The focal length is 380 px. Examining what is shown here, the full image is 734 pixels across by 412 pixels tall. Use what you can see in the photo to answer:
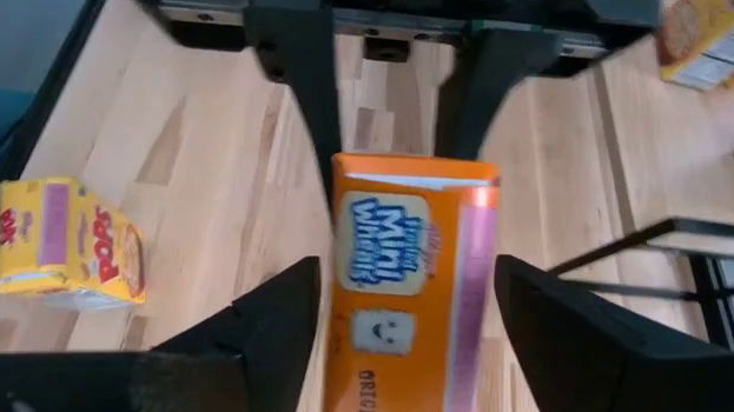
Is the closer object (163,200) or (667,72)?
(667,72)

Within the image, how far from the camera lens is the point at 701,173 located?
300 mm

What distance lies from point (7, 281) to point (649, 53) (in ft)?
1.714

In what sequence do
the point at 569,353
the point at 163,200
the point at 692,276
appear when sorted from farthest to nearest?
the point at 692,276
the point at 163,200
the point at 569,353

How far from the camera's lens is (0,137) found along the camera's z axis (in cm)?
38.2

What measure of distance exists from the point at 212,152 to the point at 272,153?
6.3 centimetres

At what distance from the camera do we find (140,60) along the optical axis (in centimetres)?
44.4

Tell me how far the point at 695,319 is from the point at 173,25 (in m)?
0.549

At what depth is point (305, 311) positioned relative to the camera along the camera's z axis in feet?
0.298

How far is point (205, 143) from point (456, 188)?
0.387 metres

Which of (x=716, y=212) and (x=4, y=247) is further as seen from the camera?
(x=716, y=212)

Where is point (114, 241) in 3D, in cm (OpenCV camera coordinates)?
(-20.0, 2.8, 30.6)

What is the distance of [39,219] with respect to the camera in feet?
0.791

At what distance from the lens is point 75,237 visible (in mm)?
256

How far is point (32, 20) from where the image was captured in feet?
1.456

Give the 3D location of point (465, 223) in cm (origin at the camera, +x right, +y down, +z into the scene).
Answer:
(2.3, 0.4, 8.7)

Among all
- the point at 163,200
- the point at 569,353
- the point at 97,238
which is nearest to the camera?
the point at 569,353

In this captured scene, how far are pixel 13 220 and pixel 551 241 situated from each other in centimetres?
46.6

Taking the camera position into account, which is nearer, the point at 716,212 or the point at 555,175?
the point at 716,212

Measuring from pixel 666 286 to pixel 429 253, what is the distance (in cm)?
47.5

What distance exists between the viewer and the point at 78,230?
260 millimetres

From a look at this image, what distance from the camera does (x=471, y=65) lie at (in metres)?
0.132

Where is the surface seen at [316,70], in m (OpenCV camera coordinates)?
(-0.017, -0.045, 0.126)
